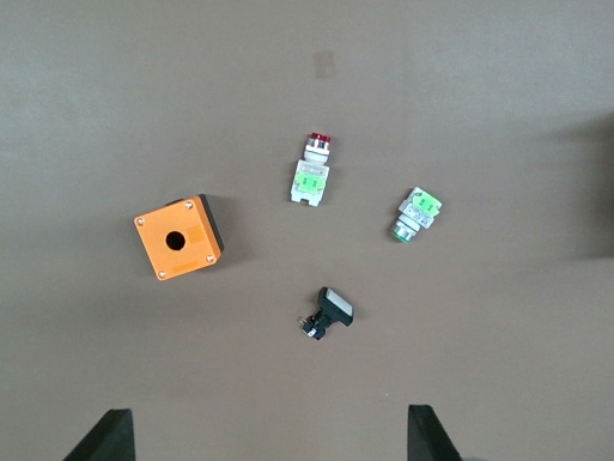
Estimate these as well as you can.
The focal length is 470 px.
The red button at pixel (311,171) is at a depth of 0.543 m.
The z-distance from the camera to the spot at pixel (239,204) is 0.573 m.
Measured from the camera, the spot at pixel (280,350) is 0.612 m away.
